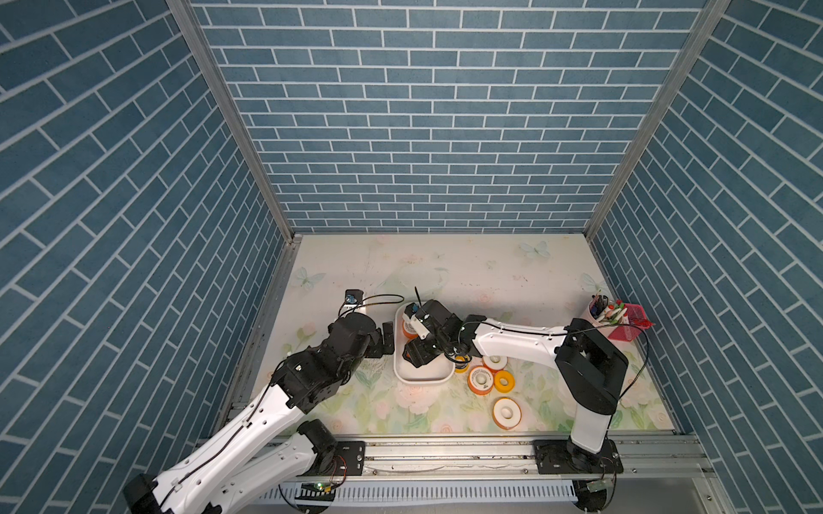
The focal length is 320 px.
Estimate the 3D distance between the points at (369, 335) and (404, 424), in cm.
39.0
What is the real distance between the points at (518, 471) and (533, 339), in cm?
42.1
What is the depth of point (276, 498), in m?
0.708
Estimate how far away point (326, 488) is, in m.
0.721
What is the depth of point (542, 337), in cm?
53.4
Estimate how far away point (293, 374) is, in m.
0.493
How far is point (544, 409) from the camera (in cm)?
83.1
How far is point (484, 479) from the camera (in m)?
0.728
